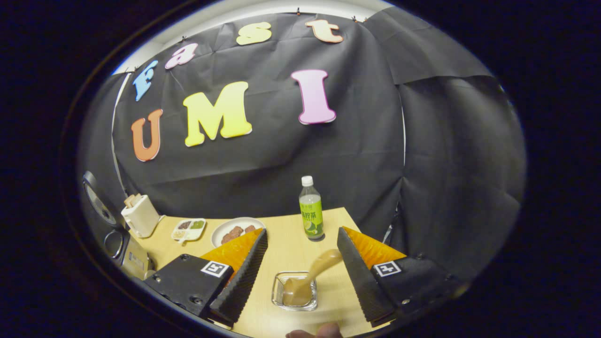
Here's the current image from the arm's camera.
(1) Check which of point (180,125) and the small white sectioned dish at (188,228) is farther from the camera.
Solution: point (180,125)
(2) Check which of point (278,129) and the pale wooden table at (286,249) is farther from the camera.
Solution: point (278,129)
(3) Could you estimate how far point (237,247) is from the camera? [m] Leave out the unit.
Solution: 0.10
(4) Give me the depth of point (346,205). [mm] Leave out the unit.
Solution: 766
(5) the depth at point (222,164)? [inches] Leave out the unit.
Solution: 26
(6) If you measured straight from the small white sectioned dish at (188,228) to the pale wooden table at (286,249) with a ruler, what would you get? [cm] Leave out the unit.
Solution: 43
